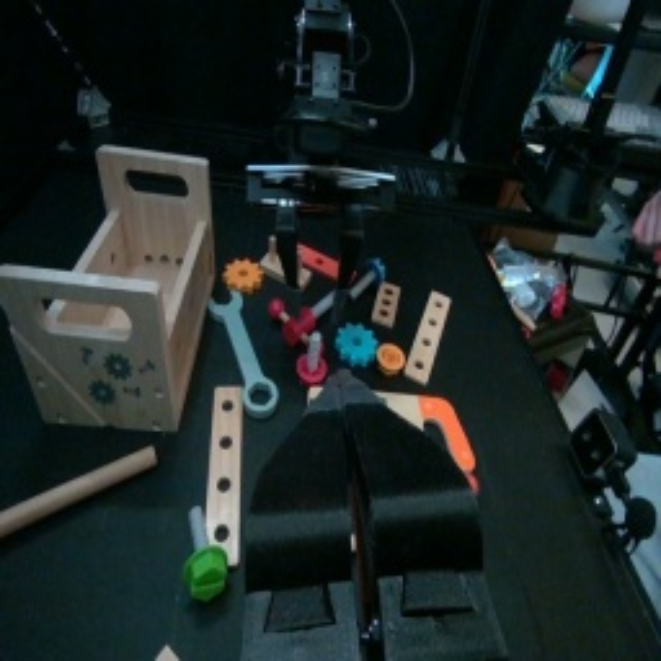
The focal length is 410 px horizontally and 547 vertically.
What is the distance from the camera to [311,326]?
1.556 feet

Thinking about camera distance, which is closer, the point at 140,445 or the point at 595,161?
the point at 140,445

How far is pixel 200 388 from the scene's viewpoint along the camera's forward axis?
0.420 m

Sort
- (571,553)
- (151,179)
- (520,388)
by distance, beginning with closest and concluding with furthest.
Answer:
(571,553) < (520,388) < (151,179)

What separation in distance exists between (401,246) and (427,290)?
8.5 centimetres

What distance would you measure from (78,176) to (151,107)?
0.816ft

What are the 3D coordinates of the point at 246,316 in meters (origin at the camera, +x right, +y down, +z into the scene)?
(-0.104, -0.016, 0.495)

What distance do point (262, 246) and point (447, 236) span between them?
309 mm

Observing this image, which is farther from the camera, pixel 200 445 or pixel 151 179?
pixel 151 179

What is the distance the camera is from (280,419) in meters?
0.412

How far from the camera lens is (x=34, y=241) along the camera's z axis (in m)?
0.532

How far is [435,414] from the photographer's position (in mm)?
443

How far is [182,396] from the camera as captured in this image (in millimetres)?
397

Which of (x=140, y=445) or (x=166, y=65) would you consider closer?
(x=140, y=445)

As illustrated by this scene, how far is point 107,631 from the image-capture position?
0.284 meters

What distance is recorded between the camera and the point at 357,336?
491 millimetres

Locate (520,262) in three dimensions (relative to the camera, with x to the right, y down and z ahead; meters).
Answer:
(0.466, -0.133, 0.998)

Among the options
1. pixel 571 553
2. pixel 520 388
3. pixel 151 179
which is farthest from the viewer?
pixel 151 179

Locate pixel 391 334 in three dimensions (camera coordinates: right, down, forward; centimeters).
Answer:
(7.5, 0.1, 51.6)

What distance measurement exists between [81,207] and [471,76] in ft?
2.378

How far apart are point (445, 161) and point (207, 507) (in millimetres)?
725

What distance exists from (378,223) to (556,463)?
0.378m

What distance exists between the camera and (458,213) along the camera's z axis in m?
0.727
